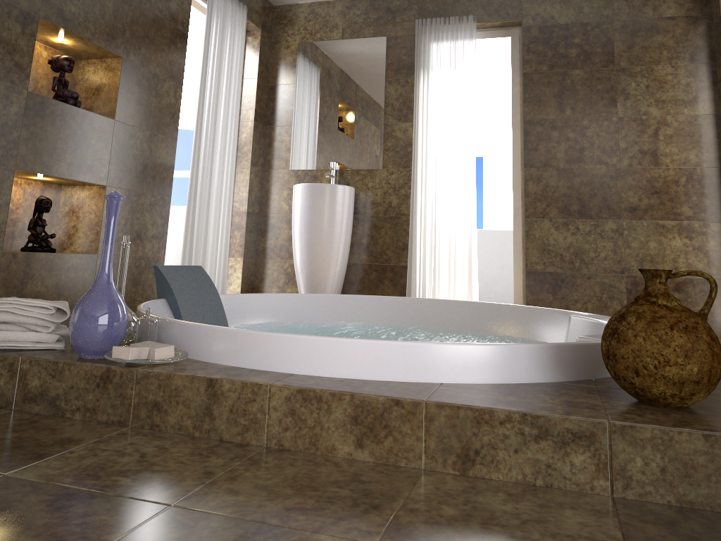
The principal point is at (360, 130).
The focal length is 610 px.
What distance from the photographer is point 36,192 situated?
10.3 feet

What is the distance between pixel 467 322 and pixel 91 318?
1880 millimetres

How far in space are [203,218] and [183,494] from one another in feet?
10.2

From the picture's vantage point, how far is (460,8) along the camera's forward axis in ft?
15.6

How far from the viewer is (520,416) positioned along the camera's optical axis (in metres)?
1.13

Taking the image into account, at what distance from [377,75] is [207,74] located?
1.37 m

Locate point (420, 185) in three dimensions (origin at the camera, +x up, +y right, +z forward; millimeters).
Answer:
(-409, 447, 4515)

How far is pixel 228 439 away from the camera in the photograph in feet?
4.23

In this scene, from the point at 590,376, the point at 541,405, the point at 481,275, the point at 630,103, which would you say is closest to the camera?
the point at 541,405

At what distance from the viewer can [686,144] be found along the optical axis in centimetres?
407

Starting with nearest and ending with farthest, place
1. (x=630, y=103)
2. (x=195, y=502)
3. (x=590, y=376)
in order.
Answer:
(x=195, y=502) → (x=590, y=376) → (x=630, y=103)

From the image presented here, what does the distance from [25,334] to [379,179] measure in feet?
10.7

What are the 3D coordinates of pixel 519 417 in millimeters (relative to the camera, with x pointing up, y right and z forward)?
(-534, 296, 1134)

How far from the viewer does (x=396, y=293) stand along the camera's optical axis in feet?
14.5

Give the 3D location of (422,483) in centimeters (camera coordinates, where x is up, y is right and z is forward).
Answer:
(-63, 11, 109)

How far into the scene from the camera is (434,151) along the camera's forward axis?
14.9ft

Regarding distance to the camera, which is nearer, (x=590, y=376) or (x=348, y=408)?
(x=348, y=408)

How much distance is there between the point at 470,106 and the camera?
452 centimetres

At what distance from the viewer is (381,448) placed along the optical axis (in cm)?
119

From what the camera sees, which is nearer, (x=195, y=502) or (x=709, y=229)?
(x=195, y=502)

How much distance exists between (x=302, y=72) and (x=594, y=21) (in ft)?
7.51

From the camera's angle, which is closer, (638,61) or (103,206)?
(103,206)

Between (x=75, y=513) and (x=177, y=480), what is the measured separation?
0.61 ft
